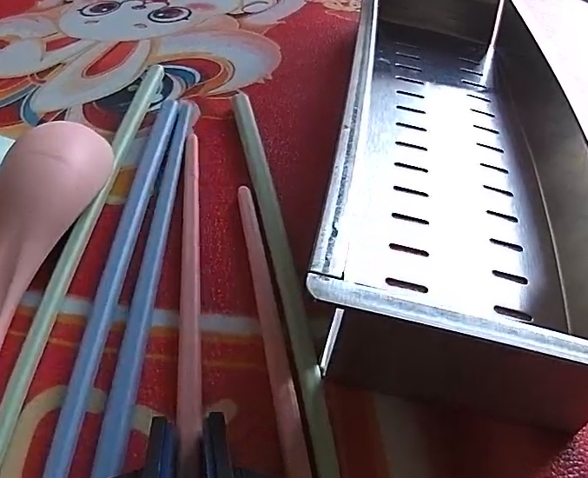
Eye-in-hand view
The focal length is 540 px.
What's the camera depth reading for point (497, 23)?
31.5 centimeters

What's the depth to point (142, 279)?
15.3 centimeters

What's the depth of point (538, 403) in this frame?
12.8 centimeters

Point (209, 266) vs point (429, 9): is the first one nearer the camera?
yes

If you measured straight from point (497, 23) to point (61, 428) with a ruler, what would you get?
33.5 centimeters

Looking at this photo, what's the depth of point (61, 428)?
11.6 centimeters

